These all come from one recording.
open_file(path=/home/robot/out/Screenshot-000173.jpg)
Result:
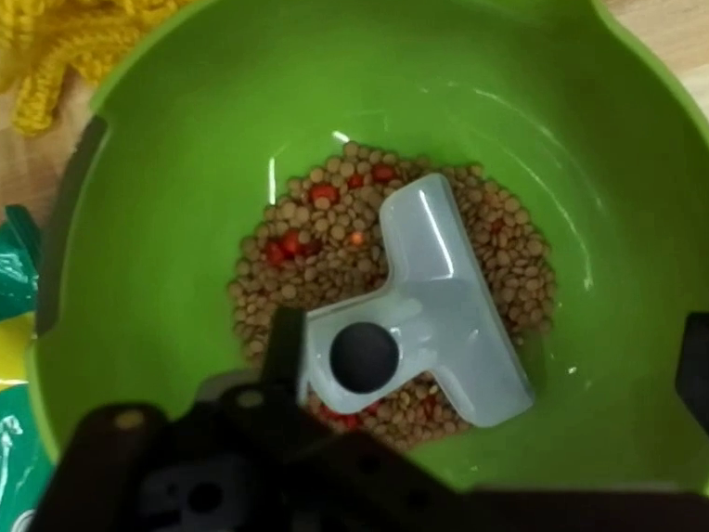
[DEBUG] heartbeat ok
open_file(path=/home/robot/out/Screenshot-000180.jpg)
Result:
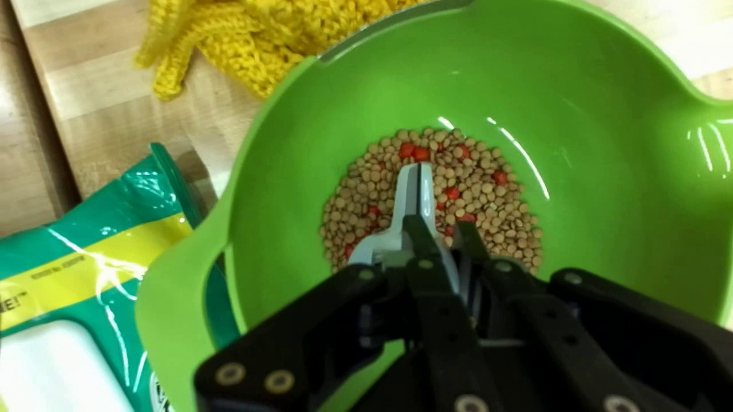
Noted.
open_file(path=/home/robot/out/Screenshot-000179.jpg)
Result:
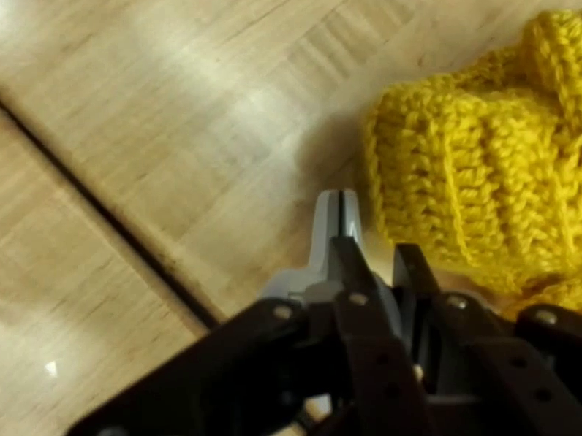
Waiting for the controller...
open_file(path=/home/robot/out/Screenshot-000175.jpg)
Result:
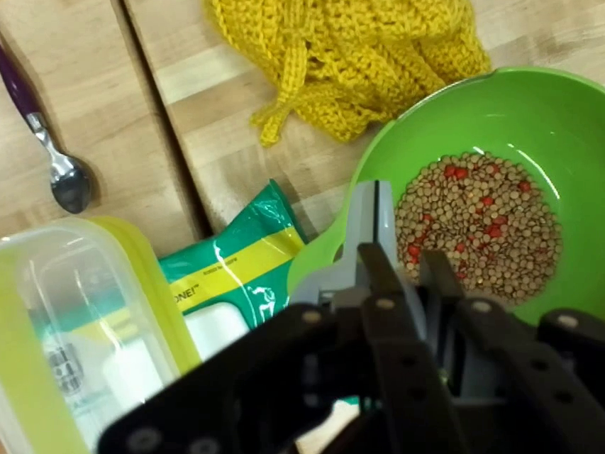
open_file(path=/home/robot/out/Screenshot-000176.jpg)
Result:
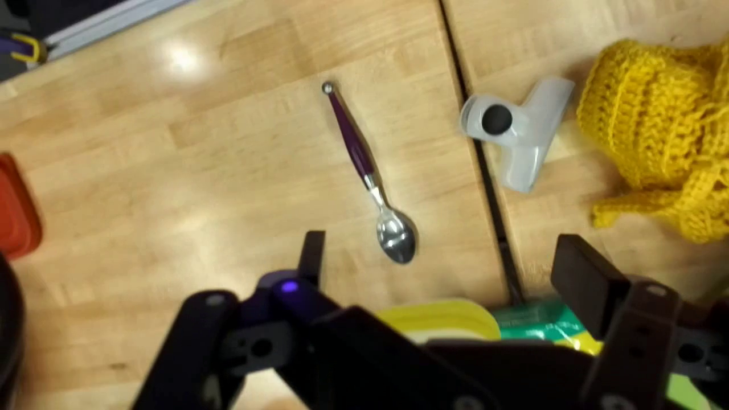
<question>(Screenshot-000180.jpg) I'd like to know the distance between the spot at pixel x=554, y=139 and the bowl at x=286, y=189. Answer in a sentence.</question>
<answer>The real-world distance between the spot at pixel x=554, y=139 and the bowl at x=286, y=189 is approximately 13.5 cm.</answer>
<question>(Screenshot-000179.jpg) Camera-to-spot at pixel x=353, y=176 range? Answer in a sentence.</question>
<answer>The z-distance from the camera to the spot at pixel x=353, y=176 is 23.1 cm.</answer>
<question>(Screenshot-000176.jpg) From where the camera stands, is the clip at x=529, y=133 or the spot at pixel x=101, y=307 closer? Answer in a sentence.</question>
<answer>Looking at the clip at x=529, y=133 and the spot at pixel x=101, y=307, what sits nearer the lens is the clip at x=529, y=133.</answer>
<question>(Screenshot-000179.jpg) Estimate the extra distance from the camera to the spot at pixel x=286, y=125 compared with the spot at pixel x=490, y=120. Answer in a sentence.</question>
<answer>The depth gap between the spot at pixel x=490, y=120 and the farther spot at pixel x=286, y=125 is 5.9 cm.</answer>
